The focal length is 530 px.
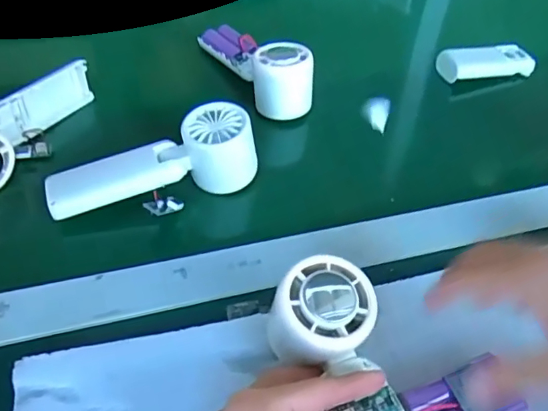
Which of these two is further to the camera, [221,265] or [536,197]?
[536,197]

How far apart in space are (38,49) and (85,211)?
0.402 metres

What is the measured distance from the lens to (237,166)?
0.427 metres

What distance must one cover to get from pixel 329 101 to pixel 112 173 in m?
0.604

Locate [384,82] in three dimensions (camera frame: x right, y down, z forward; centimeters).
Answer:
(18.4, -20.6, 88.2)

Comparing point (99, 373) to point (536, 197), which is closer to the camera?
point (99, 373)

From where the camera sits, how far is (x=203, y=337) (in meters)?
0.337

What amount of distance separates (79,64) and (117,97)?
283mm

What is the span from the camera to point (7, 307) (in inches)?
13.93

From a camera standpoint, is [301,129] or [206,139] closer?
[206,139]

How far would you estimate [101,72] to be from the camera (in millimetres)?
748

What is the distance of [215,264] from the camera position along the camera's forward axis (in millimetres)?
386

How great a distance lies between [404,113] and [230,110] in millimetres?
553

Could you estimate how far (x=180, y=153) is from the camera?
0.422 metres

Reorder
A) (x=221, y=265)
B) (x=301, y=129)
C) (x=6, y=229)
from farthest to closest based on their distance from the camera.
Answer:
(x=301, y=129)
(x=6, y=229)
(x=221, y=265)

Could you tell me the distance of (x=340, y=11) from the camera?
0.834 m

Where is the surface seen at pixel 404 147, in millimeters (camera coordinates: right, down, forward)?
(232, -104, 944)

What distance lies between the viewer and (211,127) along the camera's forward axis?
1.352ft

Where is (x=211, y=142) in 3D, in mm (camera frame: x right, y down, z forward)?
(-48, -48, 404)

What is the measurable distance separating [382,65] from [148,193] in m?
0.571

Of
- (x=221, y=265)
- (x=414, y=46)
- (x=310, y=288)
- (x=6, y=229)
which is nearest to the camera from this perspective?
(x=310, y=288)

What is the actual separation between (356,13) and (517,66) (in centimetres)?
32.3

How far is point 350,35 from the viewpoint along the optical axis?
0.856 metres
